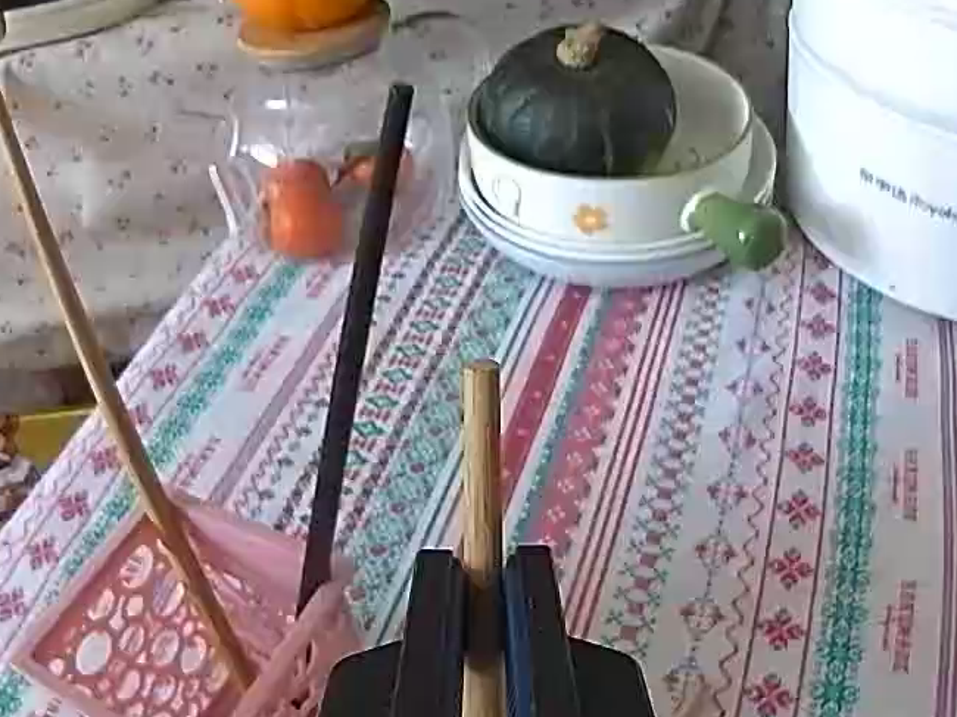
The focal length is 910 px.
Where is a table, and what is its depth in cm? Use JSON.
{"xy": [851, 486], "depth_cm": 36.3}
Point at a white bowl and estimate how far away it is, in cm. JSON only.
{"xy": [616, 177], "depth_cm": 40.9}
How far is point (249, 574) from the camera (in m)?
0.27
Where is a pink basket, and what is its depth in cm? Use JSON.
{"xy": [174, 641], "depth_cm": 28.0}
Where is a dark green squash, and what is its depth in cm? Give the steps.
Position in the image: (579, 103)
Edges: (490, 71), (675, 132)
Span in the image = √((675 - 490)² + (132 - 71)²) = 195 px
Physical span ≈ 9.8 cm
Distance from the camera = focal length · physical span / span in the image = 910 · 9.8 / 195 = 45.7 cm
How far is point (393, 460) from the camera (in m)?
0.40
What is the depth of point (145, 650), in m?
0.27
